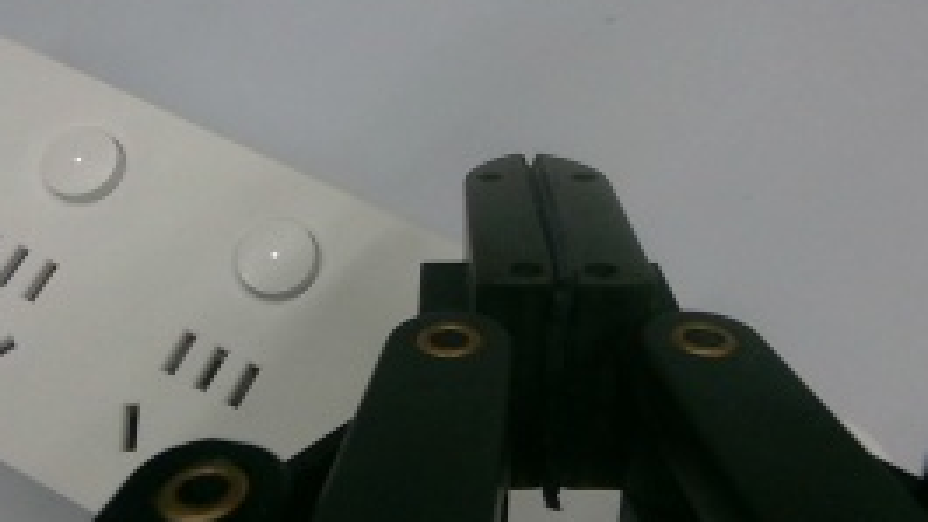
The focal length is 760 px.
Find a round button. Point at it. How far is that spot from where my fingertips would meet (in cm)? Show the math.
Where the fingertips would meet: pixel (544, 269), depth ≈ 11.2 cm
Round button: pixel (278, 257), depth ≈ 13.7 cm
Forward = object depth − fingertip depth = 13.7 − 11.2 = 2.5 cm
Right of the fingertips ≈ -4.6 cm
Down from the fingertips ≈ -0.2 cm
Distance = √(forward² + right² + down²) = √(2.5² + (-4.6)² + (-0.2)²) = 5.2 cm
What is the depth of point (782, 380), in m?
0.071
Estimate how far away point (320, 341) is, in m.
0.133
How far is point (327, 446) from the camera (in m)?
0.073
